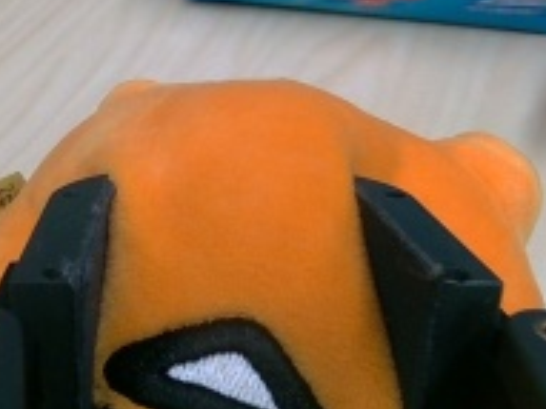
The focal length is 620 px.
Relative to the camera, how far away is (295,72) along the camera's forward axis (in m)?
0.30

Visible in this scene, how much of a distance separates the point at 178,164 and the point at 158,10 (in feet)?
0.83

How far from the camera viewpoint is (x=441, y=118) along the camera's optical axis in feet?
0.92

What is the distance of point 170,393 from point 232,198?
0.097 ft

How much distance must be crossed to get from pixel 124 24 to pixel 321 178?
25.3cm

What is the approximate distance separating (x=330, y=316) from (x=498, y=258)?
0.145 feet

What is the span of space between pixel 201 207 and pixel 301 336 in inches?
0.92

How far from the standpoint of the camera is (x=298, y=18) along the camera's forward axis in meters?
0.32

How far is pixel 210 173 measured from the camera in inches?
3.75

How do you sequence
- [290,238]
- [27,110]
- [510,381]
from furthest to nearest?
[27,110] → [290,238] → [510,381]

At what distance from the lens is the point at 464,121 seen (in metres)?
0.28

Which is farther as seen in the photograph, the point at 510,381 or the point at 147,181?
the point at 147,181

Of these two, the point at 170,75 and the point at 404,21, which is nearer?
the point at 170,75

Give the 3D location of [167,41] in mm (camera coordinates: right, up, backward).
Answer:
(-54, 83, -310)

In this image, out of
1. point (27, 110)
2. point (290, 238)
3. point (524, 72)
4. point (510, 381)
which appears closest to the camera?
point (510, 381)

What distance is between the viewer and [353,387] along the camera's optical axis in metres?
0.09

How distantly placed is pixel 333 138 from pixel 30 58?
24.3cm

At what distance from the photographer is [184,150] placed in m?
0.10

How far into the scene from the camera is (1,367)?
5.9 cm

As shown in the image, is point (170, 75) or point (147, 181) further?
point (170, 75)

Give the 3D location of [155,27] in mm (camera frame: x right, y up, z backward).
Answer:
(-61, 93, -316)

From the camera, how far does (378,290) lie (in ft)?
0.30

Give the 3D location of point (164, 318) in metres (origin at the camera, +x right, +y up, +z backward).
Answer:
(-0.016, -0.016, -0.088)
